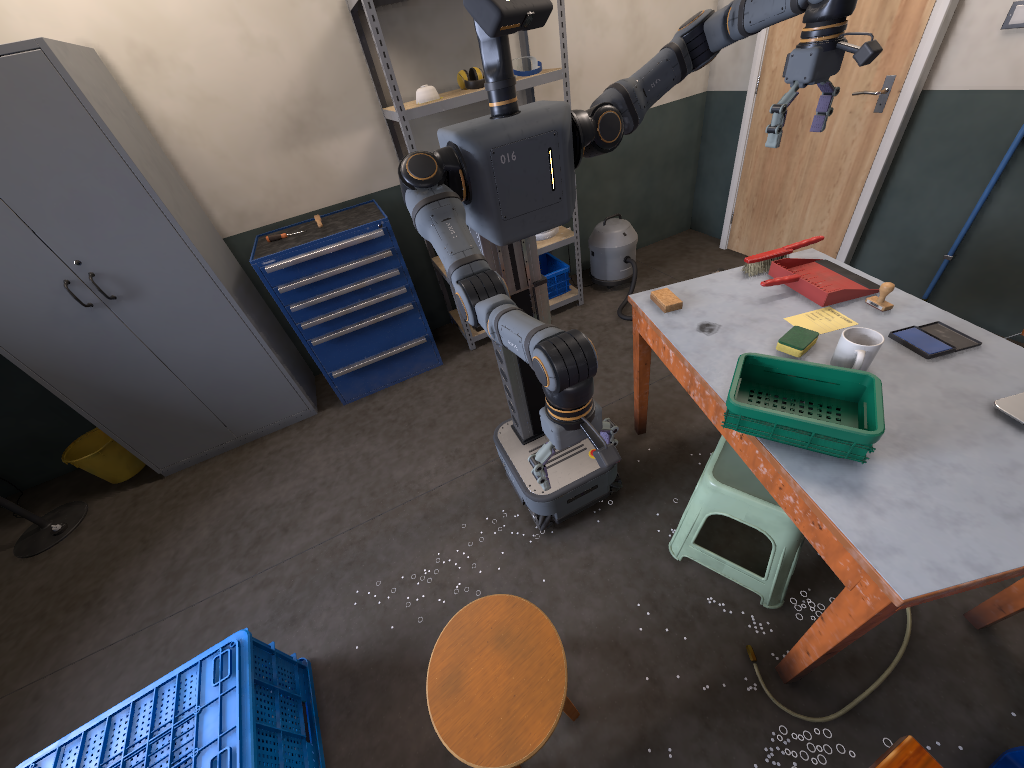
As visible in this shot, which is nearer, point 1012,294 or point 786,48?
point 1012,294

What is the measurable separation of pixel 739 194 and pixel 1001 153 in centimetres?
124.8

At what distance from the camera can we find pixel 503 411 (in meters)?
2.168

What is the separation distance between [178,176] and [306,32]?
92.2 cm

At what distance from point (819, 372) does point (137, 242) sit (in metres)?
2.478

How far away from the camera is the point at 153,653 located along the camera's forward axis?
4.981ft

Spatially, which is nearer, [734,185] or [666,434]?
[666,434]

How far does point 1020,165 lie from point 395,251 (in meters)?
2.856

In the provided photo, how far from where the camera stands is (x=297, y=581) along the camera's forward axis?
1634mm

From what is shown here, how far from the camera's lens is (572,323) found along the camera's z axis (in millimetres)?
2689

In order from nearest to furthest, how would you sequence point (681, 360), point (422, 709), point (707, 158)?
point (681, 360)
point (422, 709)
point (707, 158)

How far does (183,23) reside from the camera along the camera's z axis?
1.662 metres

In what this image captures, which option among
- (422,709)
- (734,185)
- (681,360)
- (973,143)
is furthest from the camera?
(734,185)

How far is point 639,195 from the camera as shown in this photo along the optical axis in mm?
3058

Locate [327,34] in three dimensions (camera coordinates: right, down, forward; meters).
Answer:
(-0.884, -1.675, 1.859)

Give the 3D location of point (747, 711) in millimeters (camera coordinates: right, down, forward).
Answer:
(668, 929, 1100)

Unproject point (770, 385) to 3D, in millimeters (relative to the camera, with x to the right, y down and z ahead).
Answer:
(649, 4, 975)

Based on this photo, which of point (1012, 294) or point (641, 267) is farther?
point (641, 267)

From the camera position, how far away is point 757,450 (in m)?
0.918

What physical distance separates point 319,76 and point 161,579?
250.1cm

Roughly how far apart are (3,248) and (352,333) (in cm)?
129.4

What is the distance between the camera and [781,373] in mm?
939

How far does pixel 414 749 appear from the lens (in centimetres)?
116.7
